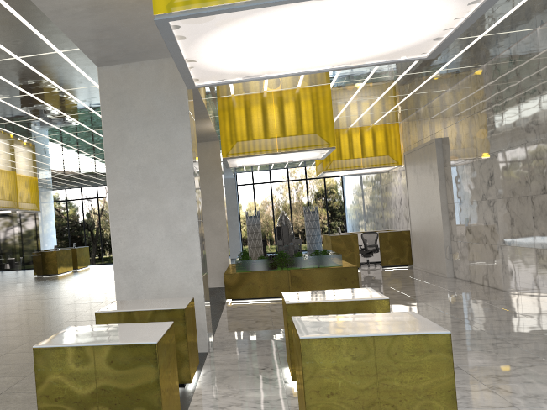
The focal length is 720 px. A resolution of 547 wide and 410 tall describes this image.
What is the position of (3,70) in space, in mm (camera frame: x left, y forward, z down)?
(5573, 14453, -2891)

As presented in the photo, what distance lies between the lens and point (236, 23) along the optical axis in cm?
704

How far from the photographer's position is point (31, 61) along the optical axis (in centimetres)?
1404

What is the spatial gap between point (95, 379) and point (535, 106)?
1370 centimetres

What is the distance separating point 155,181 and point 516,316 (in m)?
7.88

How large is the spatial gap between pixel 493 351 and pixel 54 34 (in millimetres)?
8826

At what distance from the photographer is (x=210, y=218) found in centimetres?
2682

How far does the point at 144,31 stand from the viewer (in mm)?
11198

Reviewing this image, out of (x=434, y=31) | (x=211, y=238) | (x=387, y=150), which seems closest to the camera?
(x=434, y=31)

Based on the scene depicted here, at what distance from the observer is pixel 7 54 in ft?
43.3

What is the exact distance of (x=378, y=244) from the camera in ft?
115

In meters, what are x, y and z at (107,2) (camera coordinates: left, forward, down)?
(2.17, 9.51, -2.74)

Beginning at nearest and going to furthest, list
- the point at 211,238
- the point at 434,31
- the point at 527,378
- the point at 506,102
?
the point at 434,31 < the point at 527,378 < the point at 506,102 < the point at 211,238

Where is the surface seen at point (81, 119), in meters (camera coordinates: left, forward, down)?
(5.83, 21.87, -2.70)

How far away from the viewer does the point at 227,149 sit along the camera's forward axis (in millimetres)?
20993

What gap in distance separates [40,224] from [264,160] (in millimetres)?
29674

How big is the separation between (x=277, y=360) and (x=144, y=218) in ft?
11.1

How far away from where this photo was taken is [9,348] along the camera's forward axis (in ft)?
46.3

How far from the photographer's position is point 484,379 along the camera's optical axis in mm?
10410

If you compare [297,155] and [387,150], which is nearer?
[297,155]

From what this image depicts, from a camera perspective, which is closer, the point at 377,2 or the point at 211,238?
the point at 377,2

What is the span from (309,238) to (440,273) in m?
5.37
